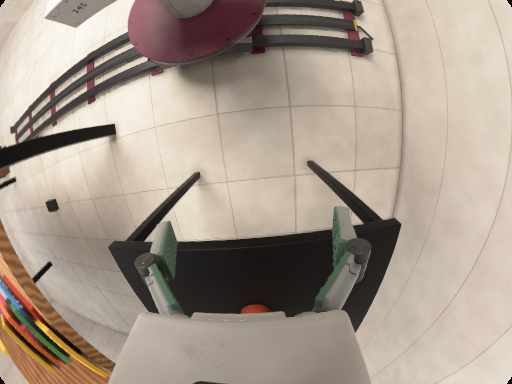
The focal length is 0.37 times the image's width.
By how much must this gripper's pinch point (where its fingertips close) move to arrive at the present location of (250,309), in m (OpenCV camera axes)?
(-0.006, 0.192, 0.157)

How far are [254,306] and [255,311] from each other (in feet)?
0.042

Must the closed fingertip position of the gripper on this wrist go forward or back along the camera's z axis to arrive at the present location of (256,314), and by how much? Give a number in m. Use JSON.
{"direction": "back", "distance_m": 0.097}

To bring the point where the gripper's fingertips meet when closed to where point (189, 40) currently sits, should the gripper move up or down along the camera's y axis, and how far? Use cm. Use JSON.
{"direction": "up", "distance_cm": 47.1}

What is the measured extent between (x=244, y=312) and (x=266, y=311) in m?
0.042

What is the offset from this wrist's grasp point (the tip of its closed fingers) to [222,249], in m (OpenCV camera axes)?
(-0.046, 0.057, 0.119)

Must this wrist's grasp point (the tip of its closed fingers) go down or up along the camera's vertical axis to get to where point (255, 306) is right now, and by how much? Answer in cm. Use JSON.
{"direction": "down", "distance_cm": 18.9}

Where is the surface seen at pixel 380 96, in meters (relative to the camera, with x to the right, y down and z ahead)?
(0.584, -0.448, 0.680)

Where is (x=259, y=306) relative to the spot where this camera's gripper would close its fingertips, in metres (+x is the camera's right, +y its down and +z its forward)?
(0.011, 0.189, 0.163)

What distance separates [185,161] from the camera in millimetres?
806

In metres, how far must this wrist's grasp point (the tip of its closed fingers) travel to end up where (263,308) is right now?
0.252

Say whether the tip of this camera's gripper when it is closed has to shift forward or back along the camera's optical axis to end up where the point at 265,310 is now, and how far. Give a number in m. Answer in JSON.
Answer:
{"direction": "forward", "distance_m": 0.159}

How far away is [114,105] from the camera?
2.277 ft

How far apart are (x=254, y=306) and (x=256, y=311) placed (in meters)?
0.013

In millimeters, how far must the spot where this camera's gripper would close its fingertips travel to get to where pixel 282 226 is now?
791

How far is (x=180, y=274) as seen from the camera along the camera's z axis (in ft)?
0.976

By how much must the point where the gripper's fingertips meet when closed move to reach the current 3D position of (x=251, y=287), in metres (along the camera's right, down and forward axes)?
(-0.004, 0.138, 0.150)

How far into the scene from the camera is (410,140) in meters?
0.688

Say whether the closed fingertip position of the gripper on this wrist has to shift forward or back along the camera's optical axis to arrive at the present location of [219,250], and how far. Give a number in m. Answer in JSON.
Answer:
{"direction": "forward", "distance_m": 0.119}

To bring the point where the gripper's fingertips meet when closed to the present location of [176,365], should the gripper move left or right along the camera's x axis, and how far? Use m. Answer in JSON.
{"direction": "left", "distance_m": 0.019}
